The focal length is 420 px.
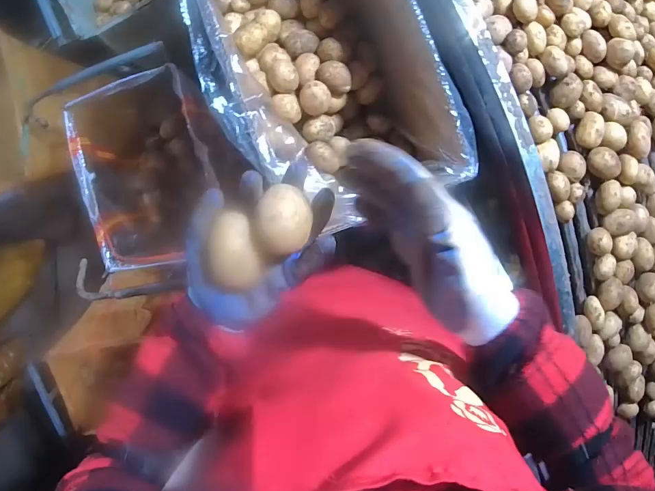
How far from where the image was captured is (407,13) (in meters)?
0.47

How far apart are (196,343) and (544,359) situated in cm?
29.5

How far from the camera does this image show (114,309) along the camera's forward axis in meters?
0.67

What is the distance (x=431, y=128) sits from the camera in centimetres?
54.0

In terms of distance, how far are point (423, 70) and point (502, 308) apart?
34.9 centimetres

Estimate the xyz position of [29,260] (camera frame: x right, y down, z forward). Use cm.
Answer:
(-96.9, 6.0, 113.1)

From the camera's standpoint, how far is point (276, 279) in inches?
15.02

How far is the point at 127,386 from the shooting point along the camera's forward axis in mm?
349

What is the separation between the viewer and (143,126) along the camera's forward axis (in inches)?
39.62

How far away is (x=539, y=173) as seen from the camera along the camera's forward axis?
476 millimetres

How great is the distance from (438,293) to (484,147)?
0.36m

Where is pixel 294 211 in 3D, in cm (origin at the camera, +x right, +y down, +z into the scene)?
(-2.7, -2.8, 34.4)

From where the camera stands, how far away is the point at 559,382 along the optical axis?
280 mm

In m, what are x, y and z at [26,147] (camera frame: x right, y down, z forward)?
(-0.453, -0.150, 0.508)

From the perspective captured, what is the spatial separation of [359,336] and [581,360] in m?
0.21

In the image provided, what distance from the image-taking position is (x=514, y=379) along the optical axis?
0.965ft

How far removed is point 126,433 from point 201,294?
15.5 centimetres
